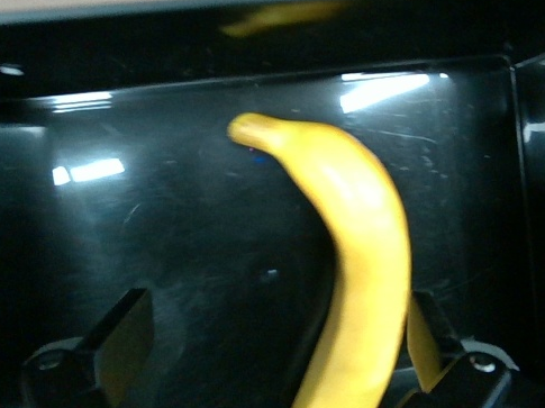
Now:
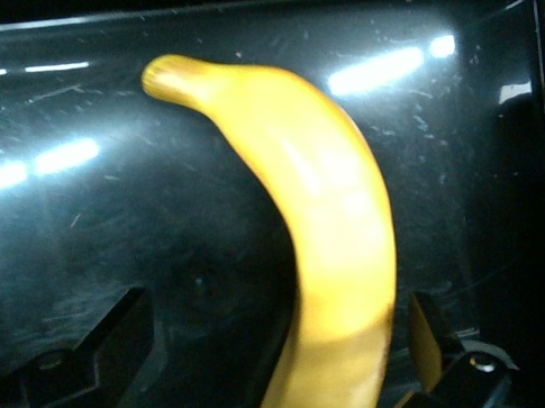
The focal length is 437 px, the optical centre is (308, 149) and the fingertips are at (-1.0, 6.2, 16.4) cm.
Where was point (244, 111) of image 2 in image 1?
[305, 156]
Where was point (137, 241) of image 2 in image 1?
[220, 245]
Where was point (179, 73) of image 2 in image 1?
[257, 126]
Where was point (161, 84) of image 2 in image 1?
[243, 134]
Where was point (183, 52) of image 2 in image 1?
[256, 109]
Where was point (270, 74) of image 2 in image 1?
[323, 130]
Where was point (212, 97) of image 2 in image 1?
[282, 144]
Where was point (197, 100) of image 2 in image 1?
[270, 146]
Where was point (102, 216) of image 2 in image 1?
[194, 226]
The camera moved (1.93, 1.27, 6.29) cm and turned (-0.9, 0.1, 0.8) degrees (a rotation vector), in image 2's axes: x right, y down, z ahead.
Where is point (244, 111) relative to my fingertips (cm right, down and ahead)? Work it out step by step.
Same point in image 1: (305, 156)
Lens distortion: small
With the camera's turn undone = (305, 156) rotated by (0.9, -0.1, -0.8) degrees = (304, 149)
Parallax in x = 304 - 244 = 60 px
Pixels from centre = 304 - 308 = -4 px
Depth = (focal length * move right - pixels from centre * move ahead) / parallax = (437 * 1.93 - (-4) * 6.29) / 60 = (843.41 - (-25.16)) / 60 = 868.57 / 60 = 14.5 cm
Right of the camera = (x - centre x) * depth / focal length = (244 - 308) * 14.5 / 437 = -2.1 cm
Down from the camera = (y - centre y) * depth / focal length = (111 - 149) * 14.5 / 437 = -1.3 cm
From the fingertips = (right, down, depth) - fingertips = (-2.1, -1.3, 14.5) - (-1.0, 6.2, 16.4) = (-1.1, -7.5, -1.9) cm
If I closed now, would that point be between the fingertips? no
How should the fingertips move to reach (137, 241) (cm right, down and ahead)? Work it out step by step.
Same point in image 1: (220, 245)
Lens distortion: small
With the camera's turn undone = (220, 245) rotated by (0.9, -0.1, -0.8) degrees = (221, 239)
Parallax in x = 221 - 137 = 84 px
Pixels from centre = 221 - 308 = -87 px
Depth = (focal length * move right - pixels from centre * move ahead) / parallax = (437 * 1.93 - (-87) * 6.29) / 84 = (843.41 - (-547.23)) / 84 = 1390.64 / 84 = 16.6 cm
Right of the camera = (x - centre x) * depth / focal length = (137 - 308) * 16.6 / 437 = -6.5 cm
Down from the camera = (y - centre y) * depth / focal length = (241 - 149) * 16.6 / 437 = 3.5 cm
From the fingertips = (right, down, depth) - fingertips = (-6.5, 3.5, 16.6) - (-1.0, 6.2, 16.4) = (-5.5, -2.7, 0.2) cm
If I closed now, would that point be between the fingertips? no
